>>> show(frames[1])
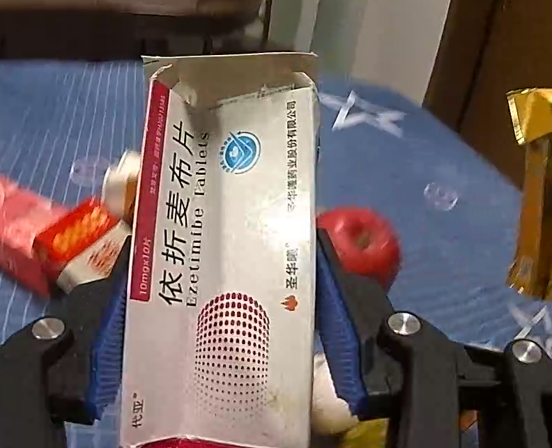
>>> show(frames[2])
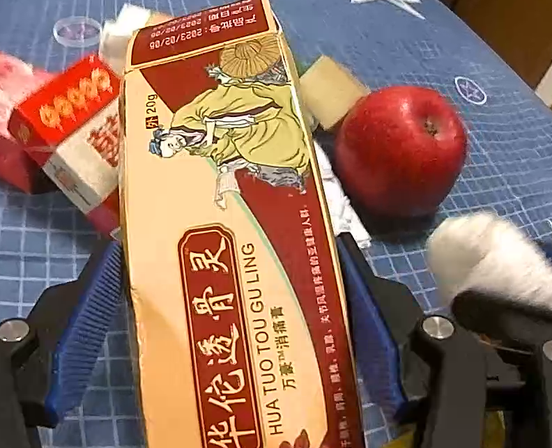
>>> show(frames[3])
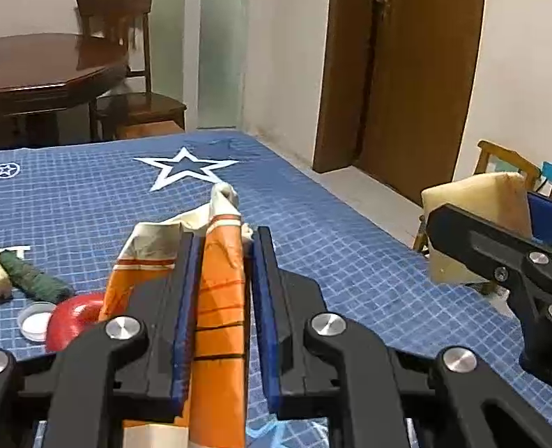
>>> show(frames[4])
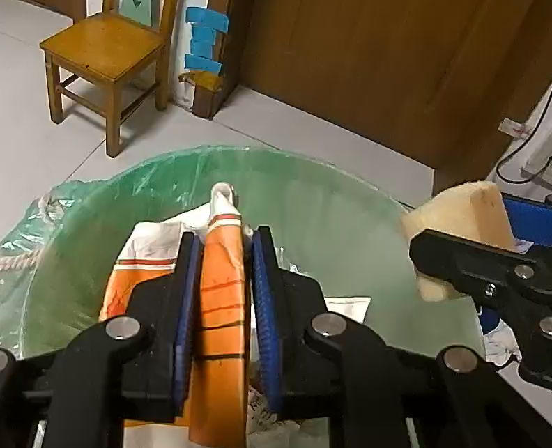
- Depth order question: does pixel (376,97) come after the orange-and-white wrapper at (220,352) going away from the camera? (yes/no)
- yes
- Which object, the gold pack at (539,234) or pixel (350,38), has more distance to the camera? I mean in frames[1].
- pixel (350,38)
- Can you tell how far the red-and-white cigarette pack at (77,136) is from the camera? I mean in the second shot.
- approximately 0.156 m
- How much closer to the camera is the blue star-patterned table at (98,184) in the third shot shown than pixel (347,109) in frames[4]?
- 0.949 m
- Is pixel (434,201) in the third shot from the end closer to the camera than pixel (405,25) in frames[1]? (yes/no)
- yes
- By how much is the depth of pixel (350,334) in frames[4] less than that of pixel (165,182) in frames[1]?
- 0.025 m
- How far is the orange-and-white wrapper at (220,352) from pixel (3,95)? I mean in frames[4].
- approximately 1.528 m
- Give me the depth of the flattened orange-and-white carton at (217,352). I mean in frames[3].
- approximately 0.096 m
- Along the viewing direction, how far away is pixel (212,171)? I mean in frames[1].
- approximately 0.114 m
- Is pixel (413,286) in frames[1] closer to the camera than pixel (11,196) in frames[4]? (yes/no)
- yes
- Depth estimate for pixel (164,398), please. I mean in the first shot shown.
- approximately 0.088 m
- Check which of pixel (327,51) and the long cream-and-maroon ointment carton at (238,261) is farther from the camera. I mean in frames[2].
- pixel (327,51)
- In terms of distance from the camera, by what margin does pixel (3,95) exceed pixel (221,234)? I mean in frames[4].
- approximately 1.107 m
